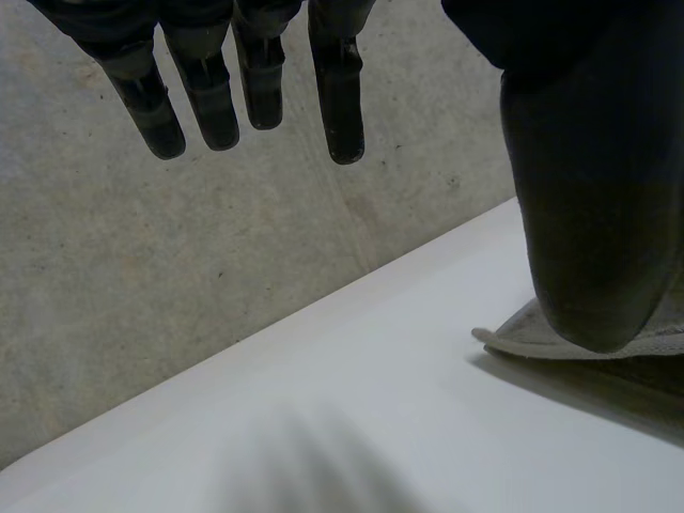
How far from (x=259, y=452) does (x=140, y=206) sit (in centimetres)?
39.0

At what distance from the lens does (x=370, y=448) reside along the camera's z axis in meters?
0.257

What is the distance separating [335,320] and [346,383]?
6.69 inches

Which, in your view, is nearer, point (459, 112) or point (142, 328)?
point (142, 328)

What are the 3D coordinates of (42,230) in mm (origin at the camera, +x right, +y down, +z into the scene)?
(-372, -37, 515)

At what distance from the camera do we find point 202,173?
0.582 metres

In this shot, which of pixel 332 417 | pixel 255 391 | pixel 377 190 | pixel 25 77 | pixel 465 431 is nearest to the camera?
pixel 465 431

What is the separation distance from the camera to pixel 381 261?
0.685 m

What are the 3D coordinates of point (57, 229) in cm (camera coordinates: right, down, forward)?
(-35.8, -3.9, 52.0)

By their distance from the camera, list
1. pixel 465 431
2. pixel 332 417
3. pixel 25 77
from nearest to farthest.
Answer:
pixel 465 431, pixel 332 417, pixel 25 77

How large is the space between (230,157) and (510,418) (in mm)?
500

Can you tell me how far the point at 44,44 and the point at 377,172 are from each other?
18.54 inches

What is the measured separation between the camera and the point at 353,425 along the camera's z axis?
287mm

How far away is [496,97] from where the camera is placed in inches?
30.04

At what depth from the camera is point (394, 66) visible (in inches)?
27.00

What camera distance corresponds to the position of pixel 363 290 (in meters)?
0.594

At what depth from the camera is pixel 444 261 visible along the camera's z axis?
0.566 m

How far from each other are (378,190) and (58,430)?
55.4 cm

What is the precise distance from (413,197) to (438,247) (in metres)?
0.105

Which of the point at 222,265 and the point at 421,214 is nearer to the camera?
the point at 222,265

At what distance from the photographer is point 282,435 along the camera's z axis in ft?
1.021

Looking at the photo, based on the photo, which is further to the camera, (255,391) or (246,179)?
(246,179)

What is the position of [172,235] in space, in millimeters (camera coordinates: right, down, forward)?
(-232, -33, 571)
